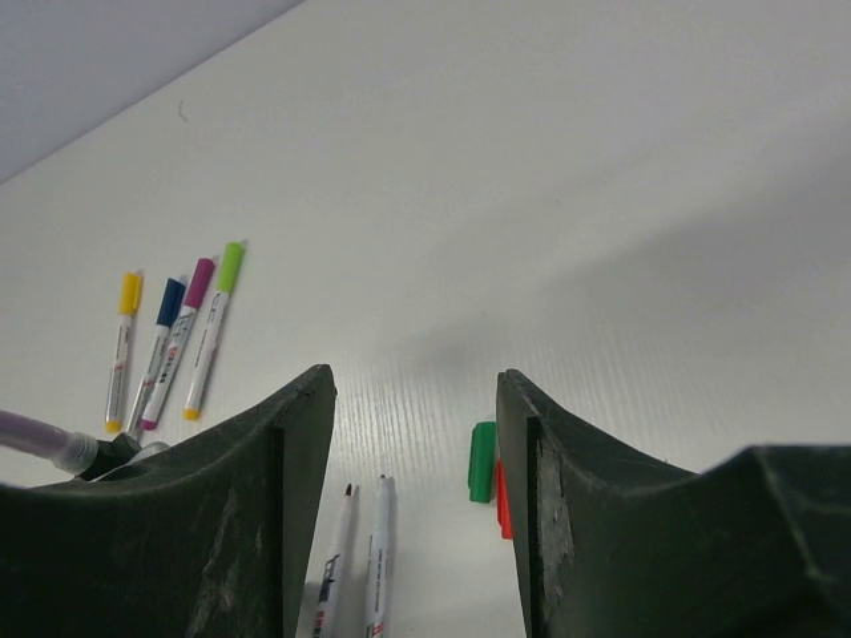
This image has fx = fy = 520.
Input: Looking at this frame, should the TCP go left to align with the green cap @ 234,249? Write 1 for yes and 0 for no.
Output: 1
Input: fingertips to the green cap @ 234,249, forward component along the gripper's axis only?
Output: 22.3 cm
